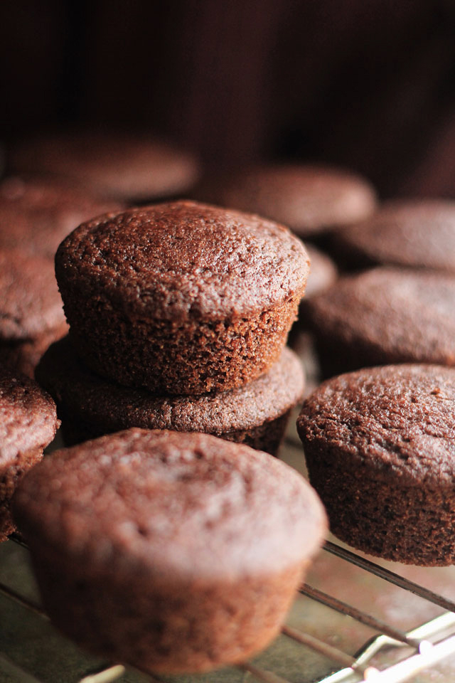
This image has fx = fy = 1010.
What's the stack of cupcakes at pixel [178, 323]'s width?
6.9 centimetres.

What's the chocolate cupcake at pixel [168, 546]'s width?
6.4 centimetres.

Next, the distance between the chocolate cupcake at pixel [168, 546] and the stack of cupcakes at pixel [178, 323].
6.5 centimetres.

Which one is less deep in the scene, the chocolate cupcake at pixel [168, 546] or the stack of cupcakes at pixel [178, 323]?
The chocolate cupcake.

